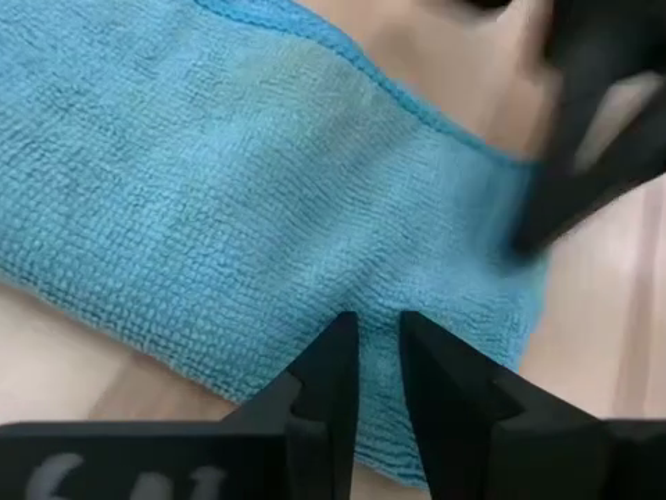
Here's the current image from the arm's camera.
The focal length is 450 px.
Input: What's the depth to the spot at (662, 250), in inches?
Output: 6.7 inches.
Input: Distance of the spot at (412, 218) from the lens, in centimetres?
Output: 12.7 centimetres.
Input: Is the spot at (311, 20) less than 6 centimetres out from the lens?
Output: Nope.
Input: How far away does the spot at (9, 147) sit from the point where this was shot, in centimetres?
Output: 9.6 centimetres.
